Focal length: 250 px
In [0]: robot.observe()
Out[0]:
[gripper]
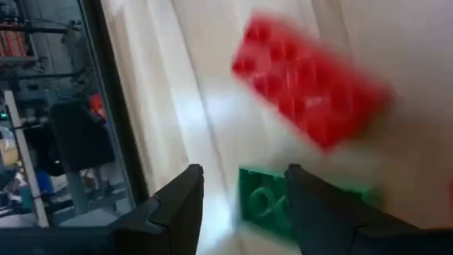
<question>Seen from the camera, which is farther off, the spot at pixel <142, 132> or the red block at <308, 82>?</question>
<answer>The spot at pixel <142, 132>.</answer>
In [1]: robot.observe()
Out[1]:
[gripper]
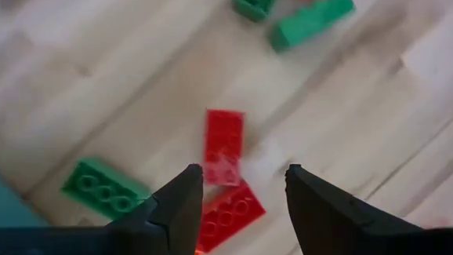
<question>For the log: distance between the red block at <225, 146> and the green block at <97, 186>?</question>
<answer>10.8 cm.</answer>
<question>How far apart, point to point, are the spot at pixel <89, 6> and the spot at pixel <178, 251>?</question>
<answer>22.0 cm.</answer>
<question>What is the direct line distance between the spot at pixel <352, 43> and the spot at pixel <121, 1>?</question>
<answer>21.1 cm.</answer>
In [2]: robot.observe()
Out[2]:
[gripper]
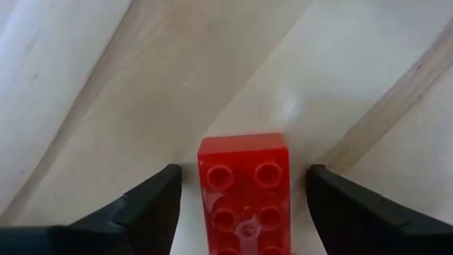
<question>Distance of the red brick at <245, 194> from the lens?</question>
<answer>8.8 cm.</answer>
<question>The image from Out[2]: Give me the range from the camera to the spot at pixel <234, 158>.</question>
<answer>8.6 cm.</answer>
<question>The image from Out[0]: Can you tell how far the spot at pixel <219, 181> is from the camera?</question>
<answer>18.7 cm.</answer>
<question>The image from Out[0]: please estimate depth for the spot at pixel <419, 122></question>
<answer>9.4 cm.</answer>
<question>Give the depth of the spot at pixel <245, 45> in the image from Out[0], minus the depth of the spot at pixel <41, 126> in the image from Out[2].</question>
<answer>2.2 cm.</answer>
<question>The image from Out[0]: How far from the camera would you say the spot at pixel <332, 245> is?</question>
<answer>6.8 cm.</answer>
